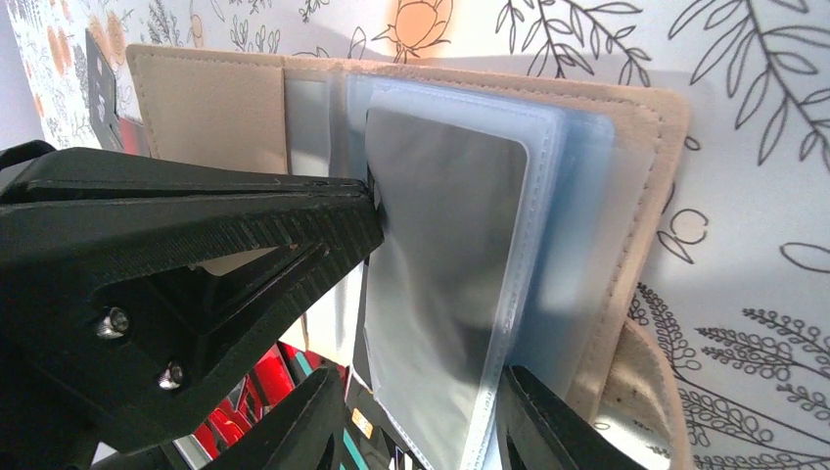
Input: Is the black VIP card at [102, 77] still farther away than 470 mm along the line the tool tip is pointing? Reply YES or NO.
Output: NO
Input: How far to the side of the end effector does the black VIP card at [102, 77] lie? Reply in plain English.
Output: The lateral shift required before the jaws line up with the black VIP card at [102, 77] is 227 mm to the left.
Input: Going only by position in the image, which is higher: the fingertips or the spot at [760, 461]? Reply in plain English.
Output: In the image, the fingertips appear higher than the spot at [760, 461].
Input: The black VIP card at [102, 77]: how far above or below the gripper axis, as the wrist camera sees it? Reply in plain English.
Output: On the wrist cam picture, the black VIP card at [102, 77] is away from where the fingers aim, vertically, by 49 mm up.
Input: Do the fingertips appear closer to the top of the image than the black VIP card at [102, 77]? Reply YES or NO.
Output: NO.
